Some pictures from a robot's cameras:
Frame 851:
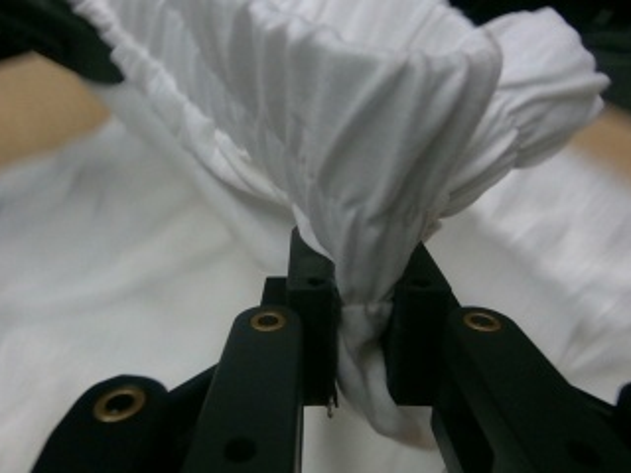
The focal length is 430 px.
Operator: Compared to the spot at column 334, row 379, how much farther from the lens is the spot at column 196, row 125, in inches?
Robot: 1.8 inches
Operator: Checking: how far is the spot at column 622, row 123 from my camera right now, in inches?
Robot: 15.0 inches
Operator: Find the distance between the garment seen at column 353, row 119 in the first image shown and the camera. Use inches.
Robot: 2.7 inches
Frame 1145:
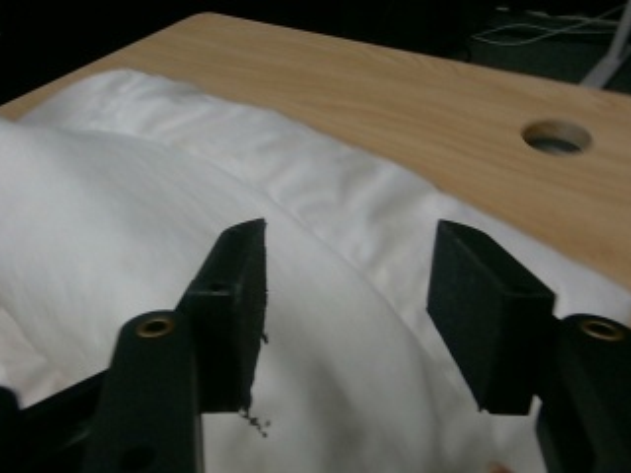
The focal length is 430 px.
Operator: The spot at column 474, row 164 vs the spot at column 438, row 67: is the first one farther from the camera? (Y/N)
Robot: N
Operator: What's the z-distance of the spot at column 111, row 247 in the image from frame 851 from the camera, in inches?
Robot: 11.3 inches
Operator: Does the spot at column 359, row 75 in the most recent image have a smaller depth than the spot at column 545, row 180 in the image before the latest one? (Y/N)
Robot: N
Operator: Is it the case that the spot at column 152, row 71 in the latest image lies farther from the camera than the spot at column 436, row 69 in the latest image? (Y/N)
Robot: Y
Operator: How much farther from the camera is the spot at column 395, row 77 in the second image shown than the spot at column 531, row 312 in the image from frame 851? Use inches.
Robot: 7.1 inches
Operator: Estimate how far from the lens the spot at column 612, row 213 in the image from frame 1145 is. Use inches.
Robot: 10.8 inches
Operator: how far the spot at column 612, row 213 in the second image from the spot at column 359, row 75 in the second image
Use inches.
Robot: 10.8 inches
